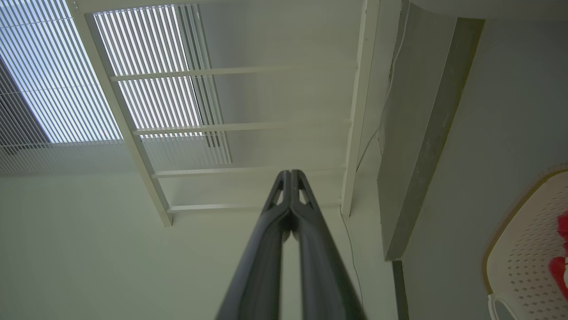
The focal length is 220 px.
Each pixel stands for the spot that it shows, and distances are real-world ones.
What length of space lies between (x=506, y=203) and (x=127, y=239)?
1.432 metres

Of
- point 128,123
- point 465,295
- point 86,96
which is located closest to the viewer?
point 465,295

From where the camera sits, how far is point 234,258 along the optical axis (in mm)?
996

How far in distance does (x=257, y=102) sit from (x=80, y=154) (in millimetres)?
1028

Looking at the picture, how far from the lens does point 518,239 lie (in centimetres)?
34.1

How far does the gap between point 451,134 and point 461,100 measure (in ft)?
0.332

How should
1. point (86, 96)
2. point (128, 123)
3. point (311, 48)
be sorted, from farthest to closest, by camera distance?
point (86, 96) → point (311, 48) → point (128, 123)

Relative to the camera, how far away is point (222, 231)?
1043 mm

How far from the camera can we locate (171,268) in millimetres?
994

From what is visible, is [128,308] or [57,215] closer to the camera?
[128,308]

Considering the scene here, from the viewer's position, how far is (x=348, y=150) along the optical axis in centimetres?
85.0

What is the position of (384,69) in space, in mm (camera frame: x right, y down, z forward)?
(411, -368, 874)

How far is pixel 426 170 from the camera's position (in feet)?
2.343

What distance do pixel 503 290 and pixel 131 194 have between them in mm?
1412

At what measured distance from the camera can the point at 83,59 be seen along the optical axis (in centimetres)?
92.5

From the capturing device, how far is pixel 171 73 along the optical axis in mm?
701

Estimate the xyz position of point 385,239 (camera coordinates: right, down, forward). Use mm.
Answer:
(458, 359, 964)

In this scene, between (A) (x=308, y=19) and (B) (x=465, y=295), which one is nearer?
(B) (x=465, y=295)

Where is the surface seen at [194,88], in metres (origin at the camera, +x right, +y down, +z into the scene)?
(-0.366, -0.293, 0.890)

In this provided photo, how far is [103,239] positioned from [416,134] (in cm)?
145.6

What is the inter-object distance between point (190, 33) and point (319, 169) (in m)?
0.759

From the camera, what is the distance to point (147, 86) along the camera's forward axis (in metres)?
0.878

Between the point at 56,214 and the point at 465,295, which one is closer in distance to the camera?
the point at 465,295
